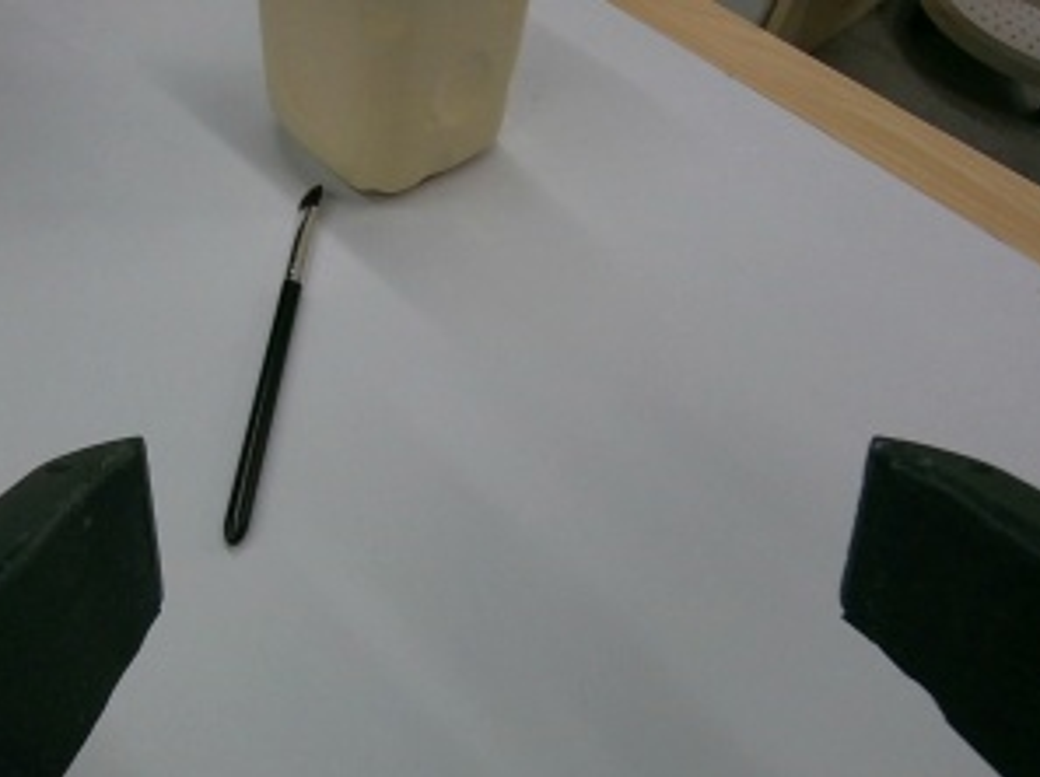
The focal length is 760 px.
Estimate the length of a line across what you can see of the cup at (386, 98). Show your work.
True size ≈ 9.5 cm
Endpoints: (271, 98), (505, 98)
Size in the image = 505 - 271 = 234 px
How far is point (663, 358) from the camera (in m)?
0.28
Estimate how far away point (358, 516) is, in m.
0.23
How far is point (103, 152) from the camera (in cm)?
31.1
